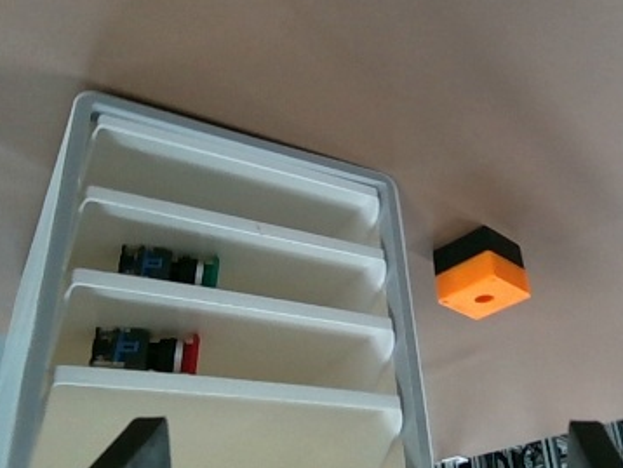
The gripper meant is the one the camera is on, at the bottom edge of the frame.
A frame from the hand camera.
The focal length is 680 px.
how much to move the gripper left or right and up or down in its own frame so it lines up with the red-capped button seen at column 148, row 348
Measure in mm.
left: 192, then down: 81
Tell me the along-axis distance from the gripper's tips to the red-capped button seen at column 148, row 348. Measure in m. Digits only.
0.347
